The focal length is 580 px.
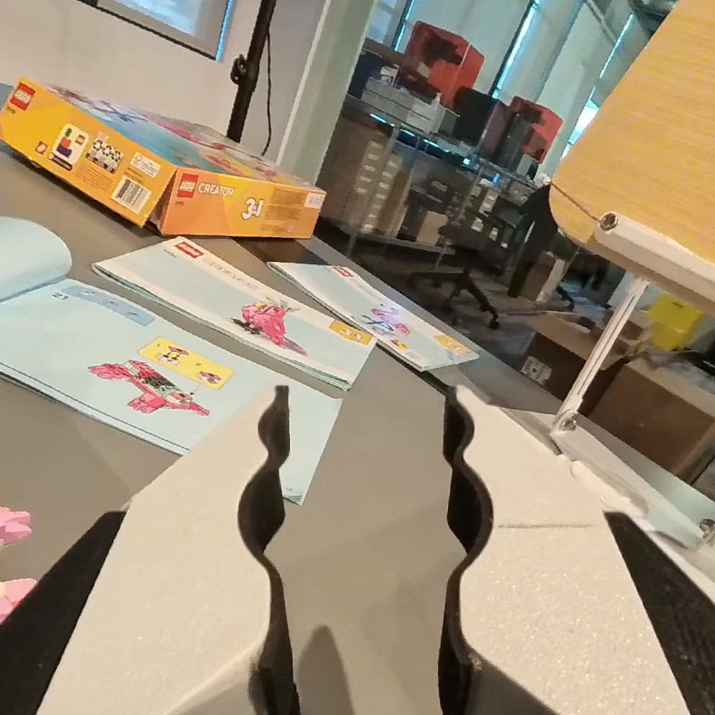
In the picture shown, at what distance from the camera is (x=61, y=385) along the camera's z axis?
0.284 metres

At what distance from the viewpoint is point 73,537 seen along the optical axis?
20.6cm

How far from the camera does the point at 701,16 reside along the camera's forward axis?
1.407ft

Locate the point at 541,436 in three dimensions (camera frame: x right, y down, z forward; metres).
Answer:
(0.153, 0.071, 0.472)

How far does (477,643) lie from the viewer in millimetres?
67

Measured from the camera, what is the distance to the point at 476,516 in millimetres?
95

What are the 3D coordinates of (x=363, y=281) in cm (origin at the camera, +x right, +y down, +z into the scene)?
(0.8, -7.6, 67.8)

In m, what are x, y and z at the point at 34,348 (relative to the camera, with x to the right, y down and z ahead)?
(-0.163, 0.000, 0.302)

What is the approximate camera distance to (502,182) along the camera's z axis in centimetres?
499.8

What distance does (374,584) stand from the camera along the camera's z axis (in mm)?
243

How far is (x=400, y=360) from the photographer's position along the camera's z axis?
1.668 feet

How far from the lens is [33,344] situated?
30.6 cm
